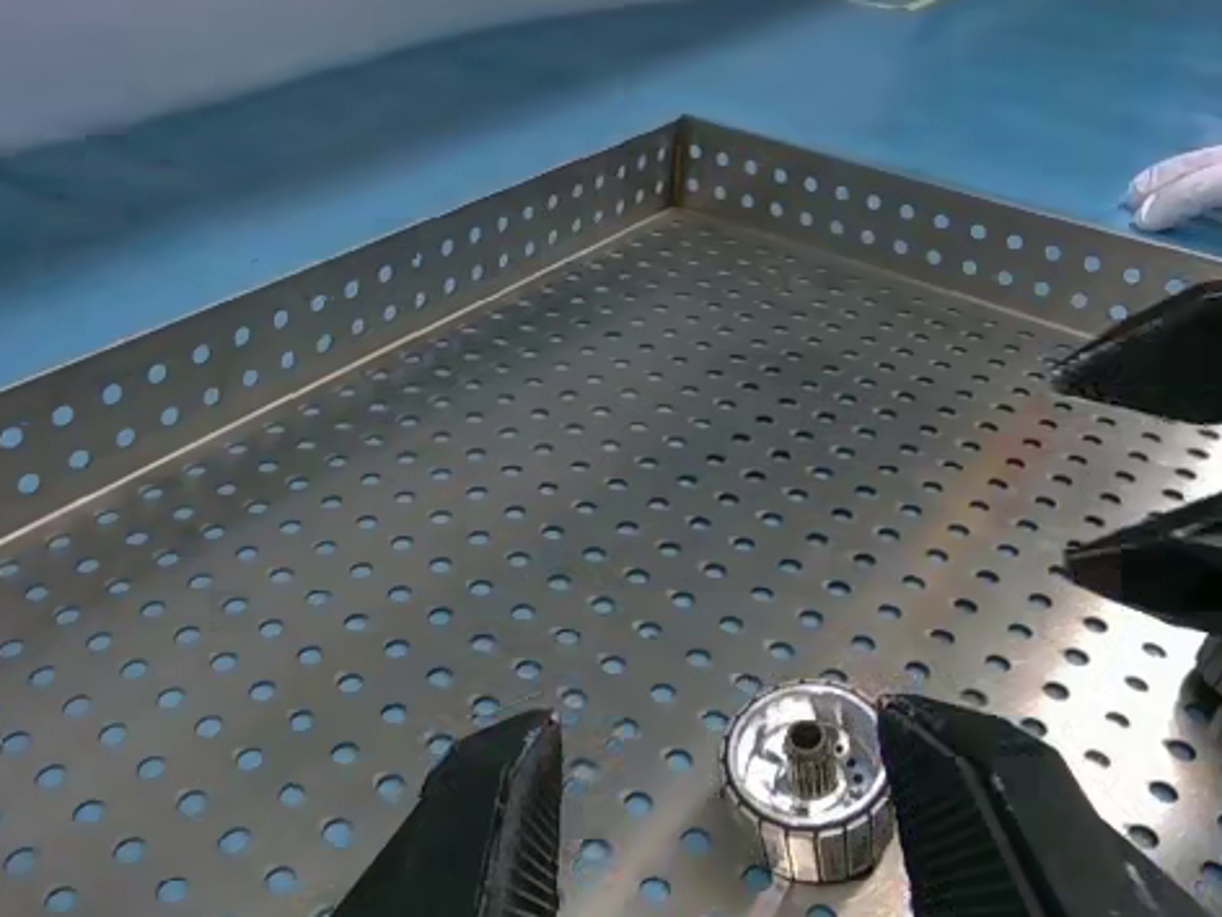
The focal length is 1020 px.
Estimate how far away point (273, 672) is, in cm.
24.7
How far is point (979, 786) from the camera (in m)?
0.077
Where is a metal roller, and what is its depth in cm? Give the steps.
Pixel: (806, 778)
Endpoints: (787, 687), (826, 883)
Size in pixels = √((826 - 787)² + (883 - 687)²) = 200 px
Real size ≈ 4.1 cm
Distance from the camera = focal length · real size / size in pixels = 1020 · 4.1 / 200 = 20.9 cm
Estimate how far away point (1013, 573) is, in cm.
28.3
